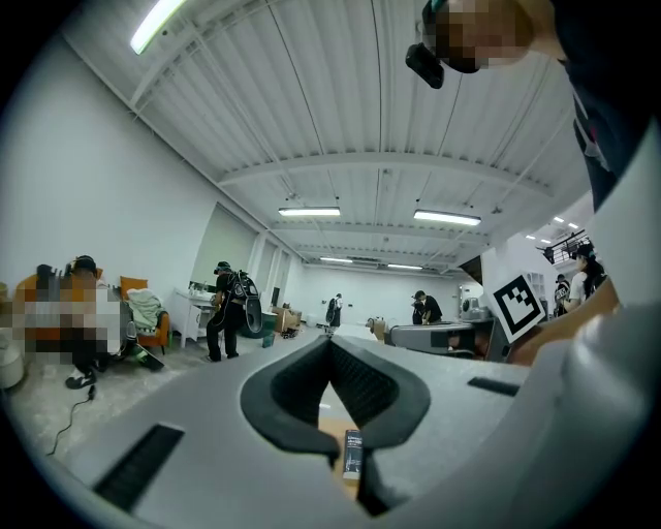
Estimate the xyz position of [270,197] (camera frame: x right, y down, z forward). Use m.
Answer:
(-1.202, -1.267, 2.875)

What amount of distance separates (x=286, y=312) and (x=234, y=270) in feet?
5.93

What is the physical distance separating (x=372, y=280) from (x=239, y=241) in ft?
12.78

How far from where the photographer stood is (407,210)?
2.65 metres

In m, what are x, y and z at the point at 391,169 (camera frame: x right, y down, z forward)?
(0.835, -1.236, 1.852)

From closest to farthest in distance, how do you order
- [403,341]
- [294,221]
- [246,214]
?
[403,341]
[246,214]
[294,221]

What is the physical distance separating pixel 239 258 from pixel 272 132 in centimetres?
280.7

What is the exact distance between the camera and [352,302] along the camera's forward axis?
4.73 metres

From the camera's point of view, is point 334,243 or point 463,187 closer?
point 463,187

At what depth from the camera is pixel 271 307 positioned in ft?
14.24

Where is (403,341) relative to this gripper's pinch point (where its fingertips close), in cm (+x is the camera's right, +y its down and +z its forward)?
(9.1, 5.6, 7.7)

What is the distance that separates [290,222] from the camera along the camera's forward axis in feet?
12.57

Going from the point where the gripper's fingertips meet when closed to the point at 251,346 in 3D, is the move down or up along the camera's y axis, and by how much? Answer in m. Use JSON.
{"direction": "down", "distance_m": 1.500}

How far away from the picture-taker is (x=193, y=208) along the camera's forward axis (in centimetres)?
195.9

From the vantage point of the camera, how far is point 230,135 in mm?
1485

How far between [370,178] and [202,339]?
371.6 centimetres

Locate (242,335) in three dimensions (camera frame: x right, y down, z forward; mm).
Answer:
(-1888, 1596, 2899)

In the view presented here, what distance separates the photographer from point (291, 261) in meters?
5.08

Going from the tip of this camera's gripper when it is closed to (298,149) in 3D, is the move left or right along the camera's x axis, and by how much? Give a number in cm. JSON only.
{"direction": "left", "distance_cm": 40.9}

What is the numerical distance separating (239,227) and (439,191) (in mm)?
4015

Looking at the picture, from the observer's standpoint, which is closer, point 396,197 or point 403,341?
point 403,341

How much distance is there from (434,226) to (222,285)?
4010 millimetres

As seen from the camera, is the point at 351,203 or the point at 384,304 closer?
the point at 351,203

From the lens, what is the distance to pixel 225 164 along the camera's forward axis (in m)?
1.99

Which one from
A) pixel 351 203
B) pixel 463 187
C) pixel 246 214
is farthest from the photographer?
pixel 246 214

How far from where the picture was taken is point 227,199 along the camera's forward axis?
2.64m

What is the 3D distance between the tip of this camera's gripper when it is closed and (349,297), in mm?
4819
